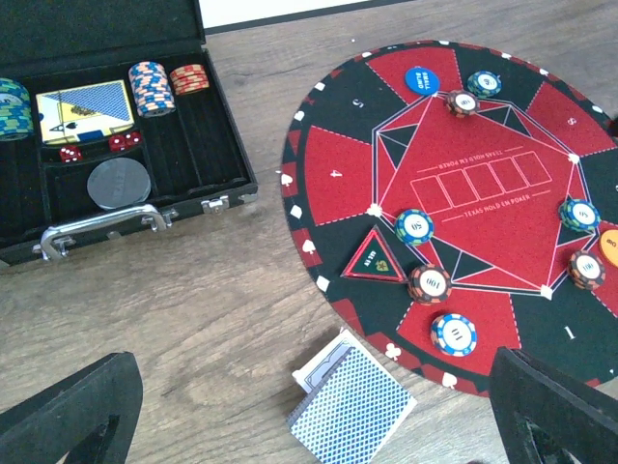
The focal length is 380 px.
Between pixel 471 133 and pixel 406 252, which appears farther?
pixel 471 133

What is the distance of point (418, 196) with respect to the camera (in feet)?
1.443

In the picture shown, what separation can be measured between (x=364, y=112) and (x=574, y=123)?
0.299m

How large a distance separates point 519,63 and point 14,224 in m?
0.671

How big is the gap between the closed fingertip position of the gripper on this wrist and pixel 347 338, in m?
0.260

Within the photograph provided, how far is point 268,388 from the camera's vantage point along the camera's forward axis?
1.115 ft

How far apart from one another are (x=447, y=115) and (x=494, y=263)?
0.678 feet

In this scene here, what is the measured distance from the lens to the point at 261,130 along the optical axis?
45.5cm

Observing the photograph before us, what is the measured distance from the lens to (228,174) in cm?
41.1

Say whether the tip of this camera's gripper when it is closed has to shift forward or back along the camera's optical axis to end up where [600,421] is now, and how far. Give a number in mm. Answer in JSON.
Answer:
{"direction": "back", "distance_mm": 35}

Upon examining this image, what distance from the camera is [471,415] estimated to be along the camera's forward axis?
35.1 centimetres

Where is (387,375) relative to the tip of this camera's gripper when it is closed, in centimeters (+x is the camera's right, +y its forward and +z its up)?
(6.3, 22.4, -8.4)

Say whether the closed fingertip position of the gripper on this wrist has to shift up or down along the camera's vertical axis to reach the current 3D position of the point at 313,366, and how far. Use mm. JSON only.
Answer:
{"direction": "down", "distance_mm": 82}

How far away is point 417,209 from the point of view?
422 mm

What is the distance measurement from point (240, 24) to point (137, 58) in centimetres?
16.6

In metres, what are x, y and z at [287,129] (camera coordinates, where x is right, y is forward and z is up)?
(-0.031, 0.460, 0.129)

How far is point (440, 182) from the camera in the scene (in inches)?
17.80

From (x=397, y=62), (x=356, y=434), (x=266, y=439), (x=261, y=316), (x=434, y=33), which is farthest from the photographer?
(x=434, y=33)

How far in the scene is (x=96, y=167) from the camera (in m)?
0.394

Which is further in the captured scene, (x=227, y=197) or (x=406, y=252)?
(x=406, y=252)

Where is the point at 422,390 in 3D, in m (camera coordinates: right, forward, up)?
(0.103, 0.355, -0.146)

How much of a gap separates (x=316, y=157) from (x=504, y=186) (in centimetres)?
23.3

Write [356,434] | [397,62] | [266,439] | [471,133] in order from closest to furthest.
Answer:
1. [356,434]
2. [266,439]
3. [471,133]
4. [397,62]

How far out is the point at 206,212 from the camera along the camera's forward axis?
39.4 centimetres

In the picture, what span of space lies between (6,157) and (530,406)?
0.482 m

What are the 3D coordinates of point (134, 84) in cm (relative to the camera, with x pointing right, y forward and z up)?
(-19.6, 41.3, 16.6)
